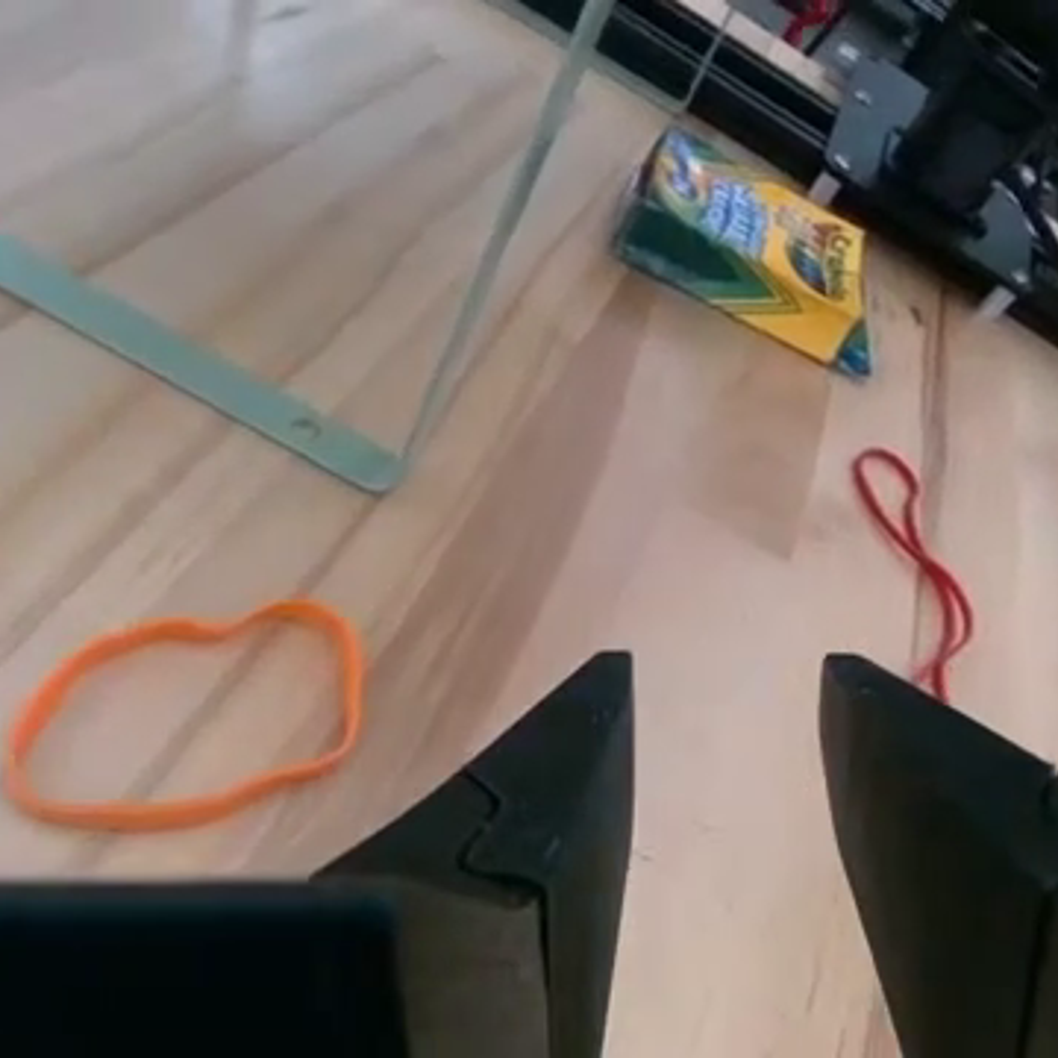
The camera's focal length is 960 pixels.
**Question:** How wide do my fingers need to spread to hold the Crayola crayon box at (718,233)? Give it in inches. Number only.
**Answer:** 4.0

